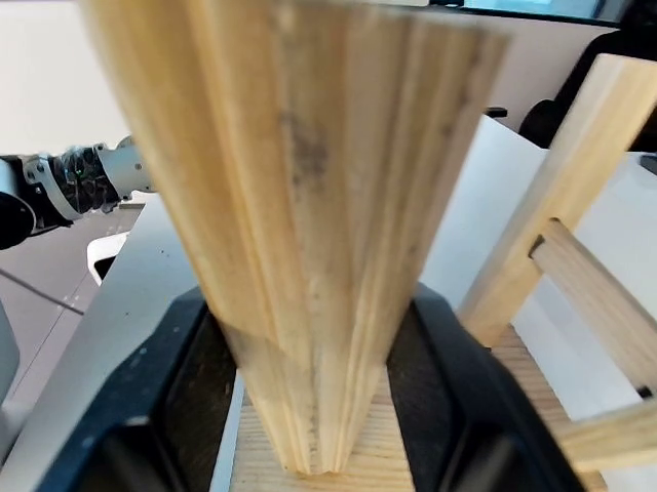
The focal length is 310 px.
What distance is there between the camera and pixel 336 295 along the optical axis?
6.1cm

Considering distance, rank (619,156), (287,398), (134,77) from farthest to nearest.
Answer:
(619,156) > (287,398) > (134,77)

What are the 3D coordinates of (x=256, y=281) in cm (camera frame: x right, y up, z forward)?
(-1.2, -0.3, 6.0)

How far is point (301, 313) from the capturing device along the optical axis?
6.4 centimetres

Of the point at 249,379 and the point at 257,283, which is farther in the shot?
the point at 249,379

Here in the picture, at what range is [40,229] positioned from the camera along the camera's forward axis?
0.292m

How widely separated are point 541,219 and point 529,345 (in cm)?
15.0

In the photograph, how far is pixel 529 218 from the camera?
20.6cm

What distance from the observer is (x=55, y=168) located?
28.8 centimetres

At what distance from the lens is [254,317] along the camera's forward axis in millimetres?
66

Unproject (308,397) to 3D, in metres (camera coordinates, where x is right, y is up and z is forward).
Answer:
(-0.003, -0.038, 0.088)

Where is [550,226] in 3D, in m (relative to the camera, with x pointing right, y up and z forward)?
(0.149, 0.025, 0.202)

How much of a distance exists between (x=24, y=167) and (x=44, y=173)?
0.054ft

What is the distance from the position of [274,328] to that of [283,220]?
0.026 m

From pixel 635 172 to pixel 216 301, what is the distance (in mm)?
880

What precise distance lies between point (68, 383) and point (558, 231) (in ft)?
1.211

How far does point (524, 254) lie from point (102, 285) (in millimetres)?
384

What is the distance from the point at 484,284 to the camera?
0.238 m

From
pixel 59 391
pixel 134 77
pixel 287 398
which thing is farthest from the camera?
pixel 59 391

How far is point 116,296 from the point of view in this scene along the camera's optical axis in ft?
1.030

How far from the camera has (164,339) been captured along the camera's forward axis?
6.2cm

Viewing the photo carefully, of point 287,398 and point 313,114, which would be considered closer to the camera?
point 313,114
